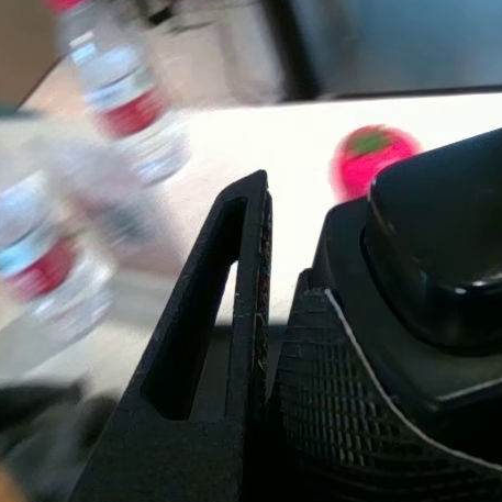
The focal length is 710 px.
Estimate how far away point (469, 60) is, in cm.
199.3
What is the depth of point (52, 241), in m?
0.56
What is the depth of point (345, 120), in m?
0.70
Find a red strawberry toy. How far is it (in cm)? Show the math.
Position in the image: (376, 144)
Opposite edges: (333, 184), (399, 131)
Size in pixels = √((399 − 333)² + (184 − 131)²) = 85 px
Actual size ≈ 6.9 cm
Distance from the camera = focal length × actual size ÷ size in pixels = 710 × 6.9 ÷ 85 = 57.6 cm
